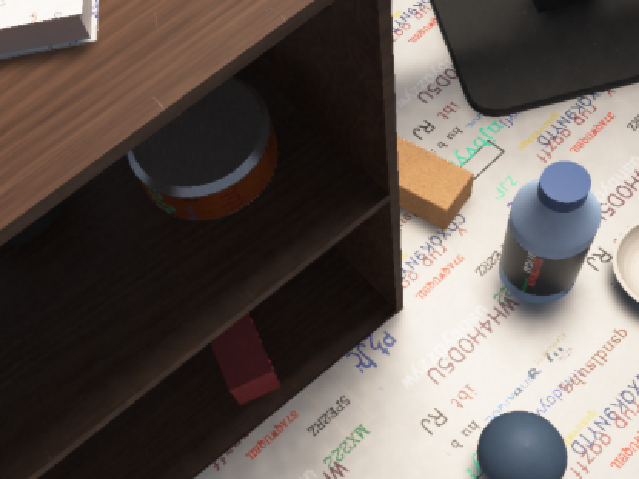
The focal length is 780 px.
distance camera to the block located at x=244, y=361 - 55.8 cm
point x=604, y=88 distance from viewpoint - 67.6 cm
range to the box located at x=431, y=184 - 62.0 cm
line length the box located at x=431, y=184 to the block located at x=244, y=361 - 20.2 cm
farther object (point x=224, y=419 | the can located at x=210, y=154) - point x=224, y=419
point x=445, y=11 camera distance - 72.8 cm
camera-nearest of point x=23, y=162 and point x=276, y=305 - point x=23, y=162
